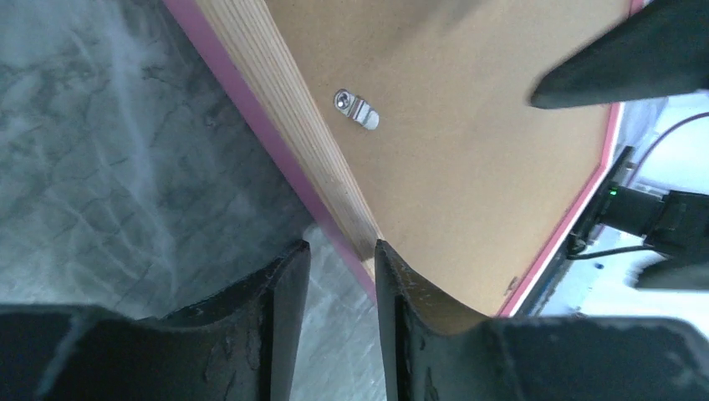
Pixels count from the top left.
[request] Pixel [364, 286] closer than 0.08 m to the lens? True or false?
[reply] False
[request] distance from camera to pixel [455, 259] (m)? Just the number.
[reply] 0.244
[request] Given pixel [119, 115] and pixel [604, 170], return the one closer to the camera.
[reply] pixel [119, 115]
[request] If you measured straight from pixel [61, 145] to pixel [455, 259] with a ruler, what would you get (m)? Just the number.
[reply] 0.218
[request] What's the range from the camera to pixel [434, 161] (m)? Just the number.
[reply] 0.185
